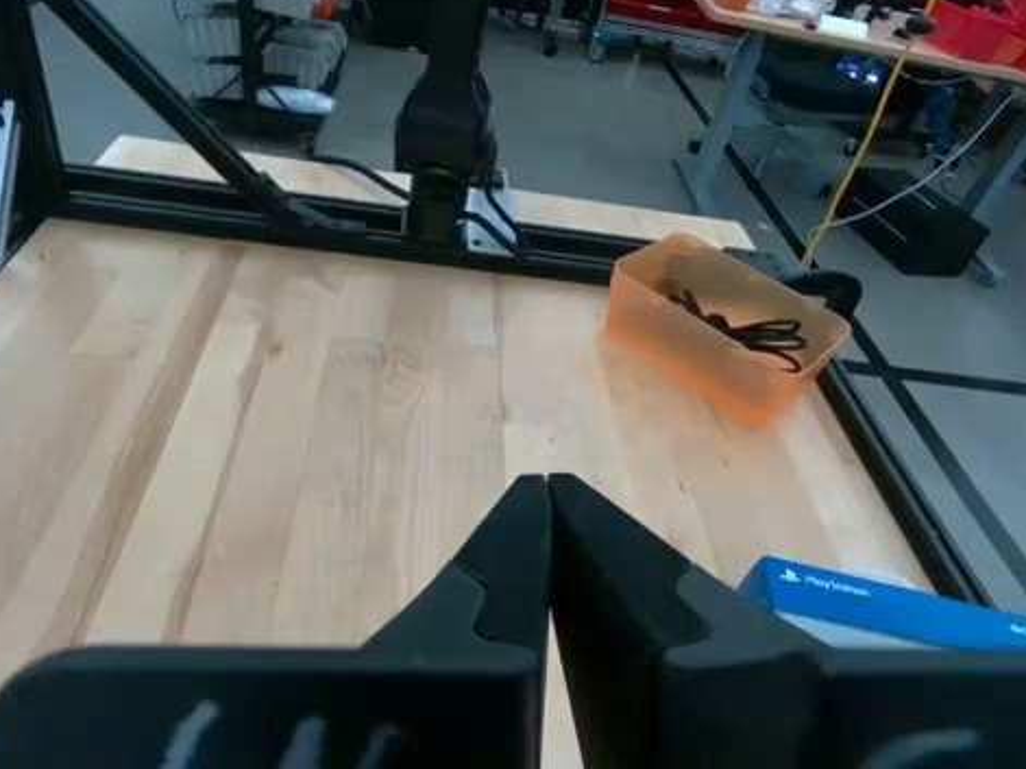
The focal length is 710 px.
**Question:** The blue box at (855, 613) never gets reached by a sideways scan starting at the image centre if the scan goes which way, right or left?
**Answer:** left

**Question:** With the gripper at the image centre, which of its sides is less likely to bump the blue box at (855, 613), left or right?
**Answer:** left

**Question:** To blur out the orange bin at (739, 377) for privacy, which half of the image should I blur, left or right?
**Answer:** right

